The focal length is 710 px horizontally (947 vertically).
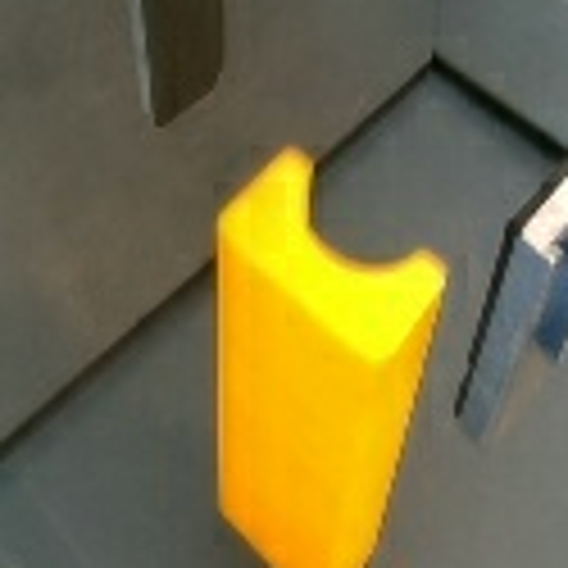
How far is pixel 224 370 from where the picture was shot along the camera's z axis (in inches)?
7.59

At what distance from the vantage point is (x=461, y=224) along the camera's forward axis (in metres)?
0.320

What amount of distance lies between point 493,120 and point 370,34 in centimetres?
7.1

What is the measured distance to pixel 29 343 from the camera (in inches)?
9.59

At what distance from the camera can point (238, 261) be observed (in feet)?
0.543

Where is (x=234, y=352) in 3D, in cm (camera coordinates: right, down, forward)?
(-1.3, 1.4, 18.5)

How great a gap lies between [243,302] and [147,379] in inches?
4.15

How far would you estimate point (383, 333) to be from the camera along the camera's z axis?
0.152 metres

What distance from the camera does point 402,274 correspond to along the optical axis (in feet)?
0.532

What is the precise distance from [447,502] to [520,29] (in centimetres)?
18.9

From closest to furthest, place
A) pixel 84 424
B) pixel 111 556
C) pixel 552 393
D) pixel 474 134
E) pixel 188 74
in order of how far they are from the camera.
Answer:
pixel 188 74 → pixel 111 556 → pixel 84 424 → pixel 552 393 → pixel 474 134

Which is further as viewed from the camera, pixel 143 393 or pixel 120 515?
pixel 143 393

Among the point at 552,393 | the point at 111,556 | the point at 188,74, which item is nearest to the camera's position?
the point at 188,74

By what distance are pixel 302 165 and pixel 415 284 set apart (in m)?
0.038

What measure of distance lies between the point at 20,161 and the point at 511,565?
0.642 ft

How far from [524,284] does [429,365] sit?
0.167 meters

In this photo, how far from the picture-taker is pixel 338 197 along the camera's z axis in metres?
0.323

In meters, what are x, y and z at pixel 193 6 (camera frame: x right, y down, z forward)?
(-0.018, -0.040, 0.142)

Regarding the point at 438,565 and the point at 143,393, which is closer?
the point at 438,565

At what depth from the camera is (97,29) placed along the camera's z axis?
26.2 cm

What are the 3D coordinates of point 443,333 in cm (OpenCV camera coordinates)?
(6.4, 1.6, 28.6)

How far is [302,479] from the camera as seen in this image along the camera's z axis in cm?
18.9

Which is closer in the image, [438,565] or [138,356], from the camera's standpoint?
[438,565]
